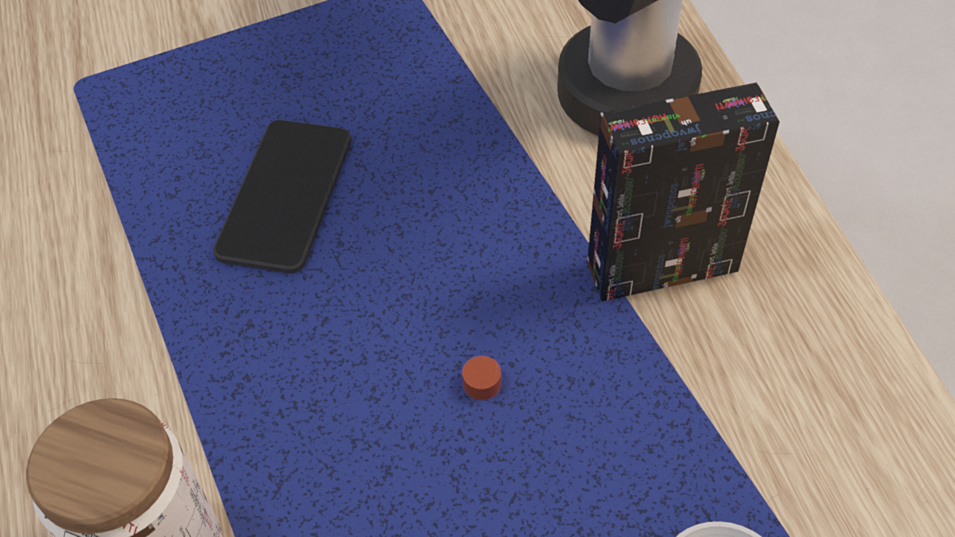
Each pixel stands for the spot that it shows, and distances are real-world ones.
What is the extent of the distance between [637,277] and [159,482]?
1.166ft

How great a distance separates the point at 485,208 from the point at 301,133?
0.534 ft

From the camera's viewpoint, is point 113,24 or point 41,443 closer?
point 41,443

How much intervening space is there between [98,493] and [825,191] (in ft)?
4.40

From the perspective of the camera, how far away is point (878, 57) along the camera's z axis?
1844 millimetres

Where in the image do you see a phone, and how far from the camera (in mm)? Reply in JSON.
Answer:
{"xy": [283, 197], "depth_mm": 839}

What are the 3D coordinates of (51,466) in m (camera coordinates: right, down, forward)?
(-0.220, 0.102, 0.572)

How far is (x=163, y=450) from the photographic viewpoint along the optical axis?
57.6cm

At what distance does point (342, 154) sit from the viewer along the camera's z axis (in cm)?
86.4

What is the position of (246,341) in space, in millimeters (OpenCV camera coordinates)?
(-160, 51, 771)

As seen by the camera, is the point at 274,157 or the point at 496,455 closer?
the point at 496,455

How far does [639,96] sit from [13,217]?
1.602 ft

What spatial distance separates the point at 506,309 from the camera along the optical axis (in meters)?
0.78

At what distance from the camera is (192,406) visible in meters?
0.74

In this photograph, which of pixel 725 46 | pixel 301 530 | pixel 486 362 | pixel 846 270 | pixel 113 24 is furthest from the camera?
pixel 725 46

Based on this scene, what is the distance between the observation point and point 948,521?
68.1cm

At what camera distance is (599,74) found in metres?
0.87

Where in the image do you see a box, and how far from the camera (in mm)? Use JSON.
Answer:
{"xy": [677, 189], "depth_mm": 702}

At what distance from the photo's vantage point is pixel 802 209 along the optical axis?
32.75 inches
